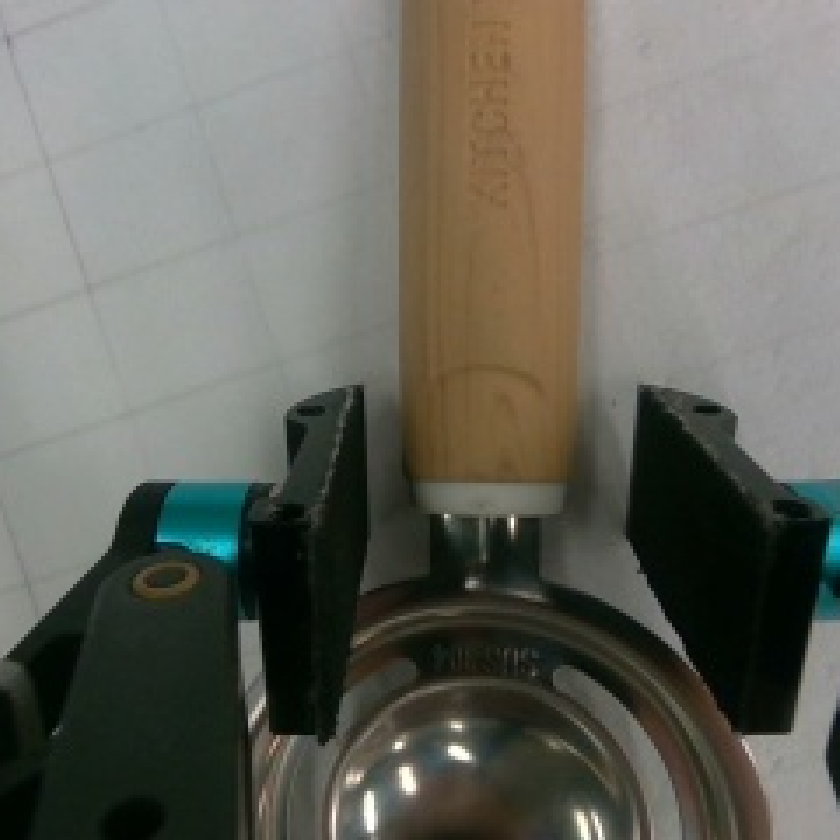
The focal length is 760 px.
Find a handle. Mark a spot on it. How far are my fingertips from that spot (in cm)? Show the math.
Where the fingertips would meet: at (482, 463), depth: about 11.2 cm
Handle: at (491, 50), depth: about 9.0 cm
Forward = object depth - fingertip depth = 9.0 - 11.2 = -2.2 cm
Right of the fingertips: about -0.1 cm
Down from the fingertips: about -5.0 cm
Total distance = sqrt(forward^2 + right^2 + down^2) = sqrt((-2.2)^2 + (-0.1)^2 + (-5.0)^2) = 5.5 cm
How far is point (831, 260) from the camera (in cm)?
10.4
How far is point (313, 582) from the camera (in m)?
0.07
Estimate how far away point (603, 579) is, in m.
0.11
